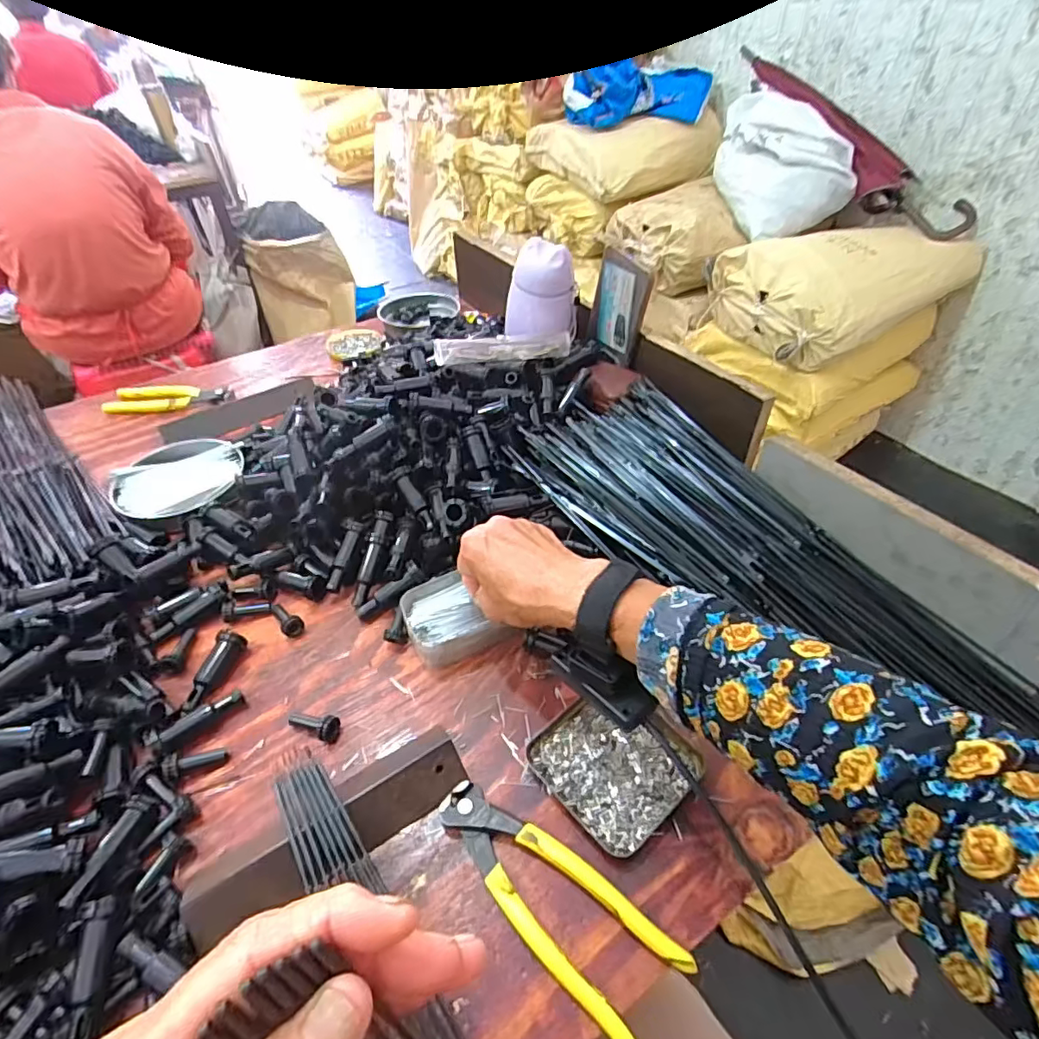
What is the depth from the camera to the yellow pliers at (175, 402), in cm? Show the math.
Opposite edges: (103, 404), (232, 394)
Real size across the view ≈ 17.9 cm
Size in the image = √((232 − 103)² + (404 − 394)²) = 129 px
Focal length ≈ 550 px
Depth = focal length × real size ÷ size in the image = 550 × 17.9 ÷ 129 = 76.3 cm
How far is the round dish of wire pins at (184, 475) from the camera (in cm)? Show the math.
Opposite edges: (111, 506), (242, 453)
Real size across the view ≈ 15.5 cm
Size in the image = √((242 − 111)² + (506 − 453)²) = 141 px
Depth = focal length × real size ÷ size in the image = 550 × 15.5 ÷ 141 = 60.5 cm
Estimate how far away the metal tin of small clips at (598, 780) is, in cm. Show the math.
Opposite edges: (552, 720), (659, 829)
Real size across the view ≈ 10.9 cm
Size in the image = √((659 − 552)² + (829 − 720)²) = 153 px
Depth = focal length × real size ÷ size in the image = 550 × 10.9 ÷ 153 = 39.2 cm
